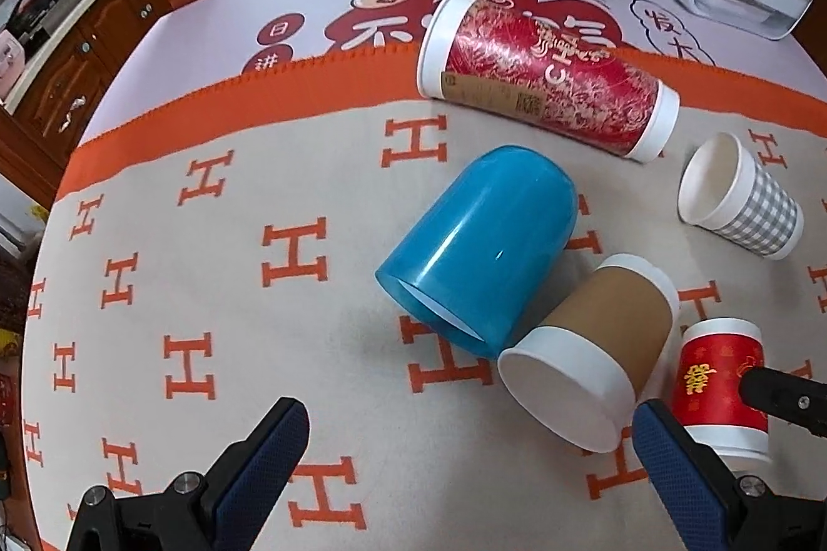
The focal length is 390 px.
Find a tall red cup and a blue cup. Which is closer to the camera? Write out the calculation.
Tall red cup: at (487, 57), depth ≈ 20.2 cm
Blue cup: at (466, 271), depth ≈ 16.4 cm
Comparison: 16.4 < 20.2
Answer: blue cup
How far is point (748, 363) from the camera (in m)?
0.157
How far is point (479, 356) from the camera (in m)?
0.211
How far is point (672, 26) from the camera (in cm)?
33.2
